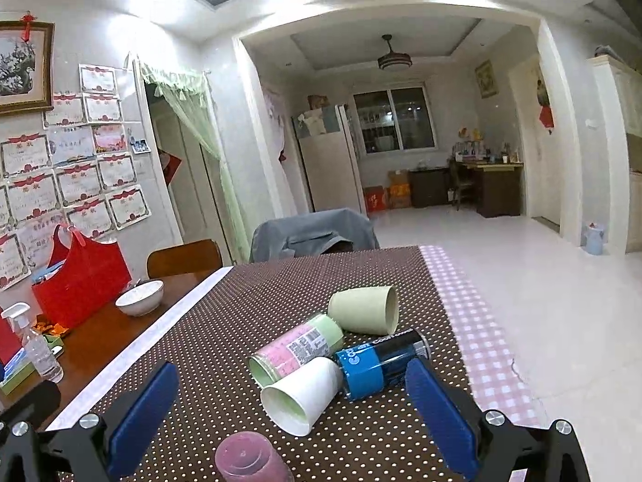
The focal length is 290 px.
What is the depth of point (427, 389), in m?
0.088
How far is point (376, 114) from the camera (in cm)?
434.0
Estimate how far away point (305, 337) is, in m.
0.388
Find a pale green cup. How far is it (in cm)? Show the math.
Position in the image: (368, 310)
Opposite edges: (363, 287), (363, 333)
Span in the image = 333 − 287 = 46 px
Physical span ≈ 7.3 cm
Depth = focal length × physical span / span in the image = 290 × 7.3 / 46 = 46.0 cm
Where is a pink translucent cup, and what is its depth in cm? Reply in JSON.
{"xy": [256, 473], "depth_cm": 20.3}
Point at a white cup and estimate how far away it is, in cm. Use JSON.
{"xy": [299, 398], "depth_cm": 28.4}
